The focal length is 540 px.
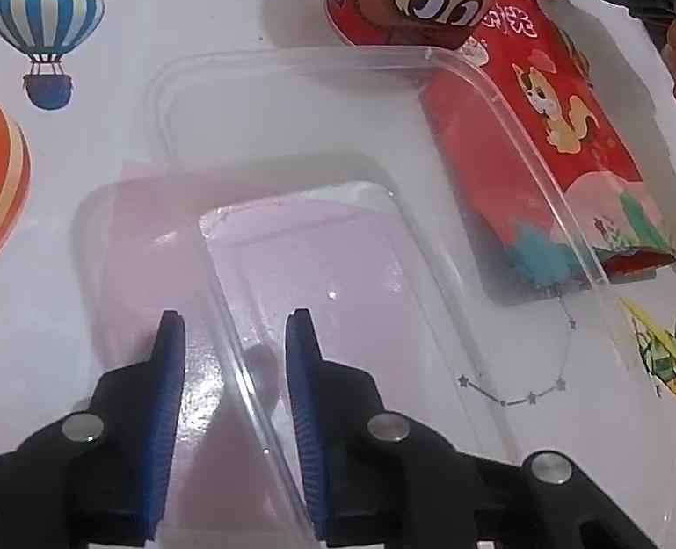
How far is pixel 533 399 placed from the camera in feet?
0.588

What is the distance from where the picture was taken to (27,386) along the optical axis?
0.108 m

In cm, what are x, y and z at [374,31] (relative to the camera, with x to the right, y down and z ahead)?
(1.7, -9.1, 19.1)

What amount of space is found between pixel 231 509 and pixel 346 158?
117 mm

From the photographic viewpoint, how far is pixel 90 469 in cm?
7.0

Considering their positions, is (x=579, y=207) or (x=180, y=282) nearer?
(x=180, y=282)

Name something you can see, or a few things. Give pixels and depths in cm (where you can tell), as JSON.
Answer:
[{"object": "clear plastic container", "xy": [376, 199]}, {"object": "red snack bag", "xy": [543, 111], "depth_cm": 24.8}]

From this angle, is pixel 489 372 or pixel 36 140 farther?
pixel 489 372

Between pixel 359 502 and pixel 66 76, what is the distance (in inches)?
5.64

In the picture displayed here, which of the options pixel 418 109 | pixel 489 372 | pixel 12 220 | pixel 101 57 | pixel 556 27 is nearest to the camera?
pixel 12 220

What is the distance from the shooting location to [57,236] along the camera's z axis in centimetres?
12.4

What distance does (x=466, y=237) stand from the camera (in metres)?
0.193

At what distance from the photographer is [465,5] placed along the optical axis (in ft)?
0.573

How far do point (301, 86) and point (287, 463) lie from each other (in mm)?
127

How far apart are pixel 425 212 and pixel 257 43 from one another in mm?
86

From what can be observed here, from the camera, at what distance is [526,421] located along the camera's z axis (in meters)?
0.175

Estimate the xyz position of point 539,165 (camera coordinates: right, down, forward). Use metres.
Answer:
(0.091, -0.045, 0.227)

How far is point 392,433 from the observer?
0.082 meters
